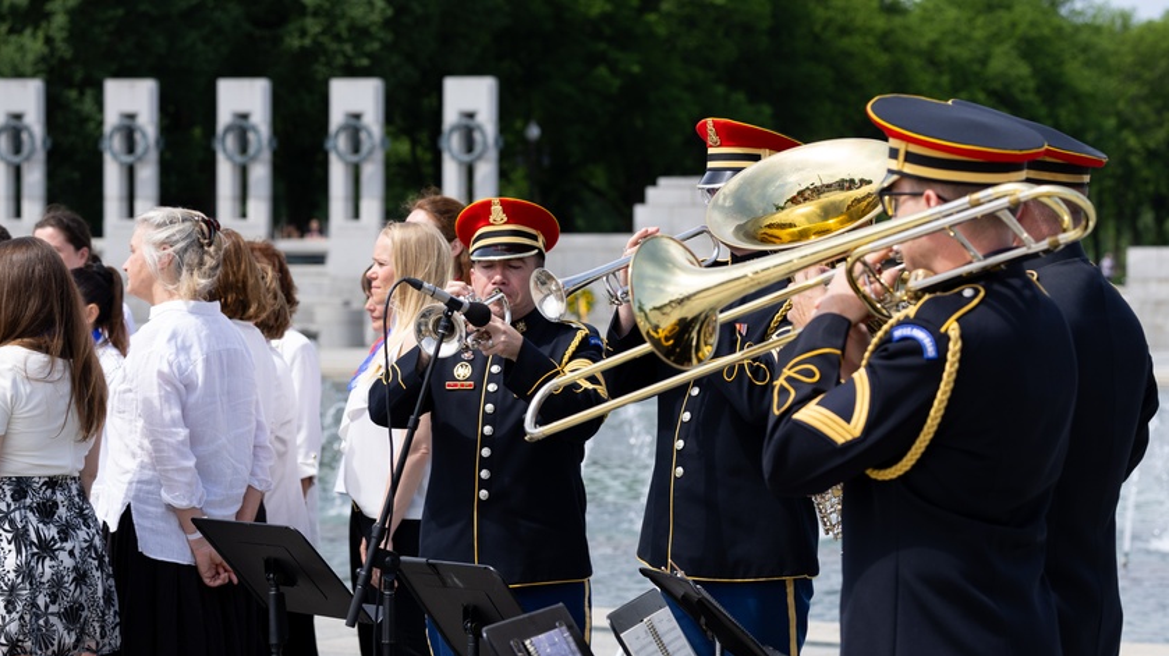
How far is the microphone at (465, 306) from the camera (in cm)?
920.3
